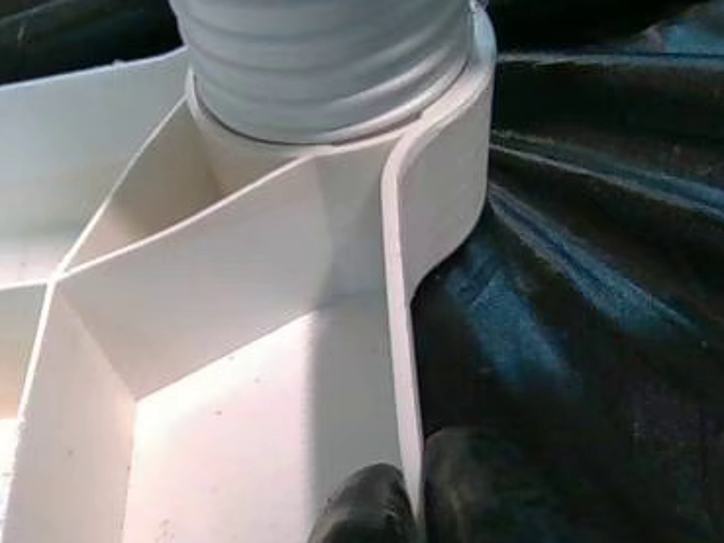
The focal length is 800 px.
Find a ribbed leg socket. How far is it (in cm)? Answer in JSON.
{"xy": [322, 24], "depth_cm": 11.2}
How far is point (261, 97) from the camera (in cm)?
12.9
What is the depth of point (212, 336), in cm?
15.6
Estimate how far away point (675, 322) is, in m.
0.141
